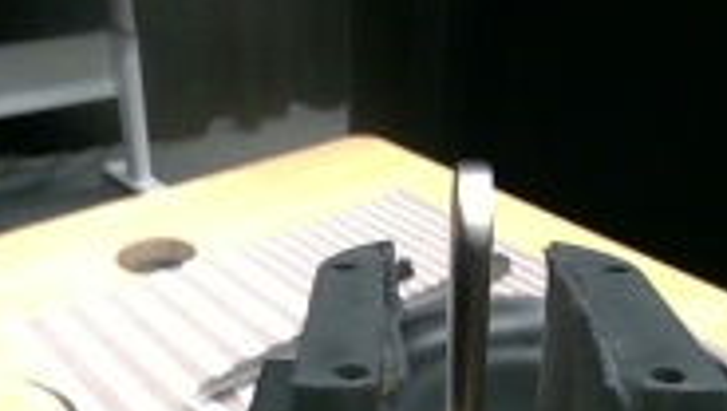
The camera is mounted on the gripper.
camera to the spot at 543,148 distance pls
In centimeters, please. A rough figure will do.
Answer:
162 cm
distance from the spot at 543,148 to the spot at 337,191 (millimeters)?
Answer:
1047 mm
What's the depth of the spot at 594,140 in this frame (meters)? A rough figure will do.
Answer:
1.52 m
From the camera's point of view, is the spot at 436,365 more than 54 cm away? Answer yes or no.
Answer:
no
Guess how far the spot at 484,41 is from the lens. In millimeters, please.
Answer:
1632 mm
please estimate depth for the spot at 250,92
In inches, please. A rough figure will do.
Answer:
101 in
